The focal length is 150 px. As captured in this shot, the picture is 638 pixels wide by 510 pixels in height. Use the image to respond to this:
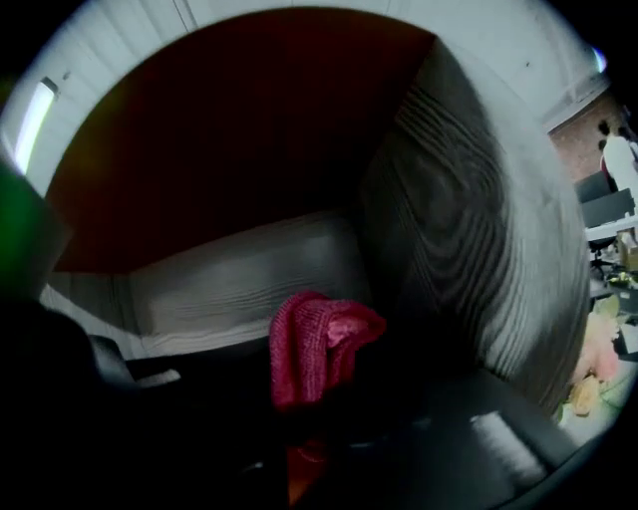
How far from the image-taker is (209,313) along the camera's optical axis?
119 millimetres

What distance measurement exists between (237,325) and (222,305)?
0.076 ft

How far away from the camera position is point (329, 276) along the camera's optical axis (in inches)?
5.12

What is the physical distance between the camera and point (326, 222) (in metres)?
0.14

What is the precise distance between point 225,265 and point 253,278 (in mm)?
31

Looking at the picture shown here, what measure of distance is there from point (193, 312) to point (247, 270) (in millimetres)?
75

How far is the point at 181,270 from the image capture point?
122mm

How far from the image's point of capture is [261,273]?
0.418ft

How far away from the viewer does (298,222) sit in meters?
0.14

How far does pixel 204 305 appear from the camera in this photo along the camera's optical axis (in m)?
0.12

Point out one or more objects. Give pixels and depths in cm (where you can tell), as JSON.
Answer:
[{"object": "red knitted cloth", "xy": [312, 347]}, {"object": "grey shelf board", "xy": [234, 281], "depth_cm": 12.5}, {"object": "side wall", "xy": [469, 248]}]

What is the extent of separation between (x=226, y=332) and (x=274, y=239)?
99mm

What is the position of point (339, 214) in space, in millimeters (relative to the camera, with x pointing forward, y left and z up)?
(138, -18, 37)

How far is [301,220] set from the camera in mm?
135

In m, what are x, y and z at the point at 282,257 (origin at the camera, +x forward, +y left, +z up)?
(0.130, 0.033, -0.003)
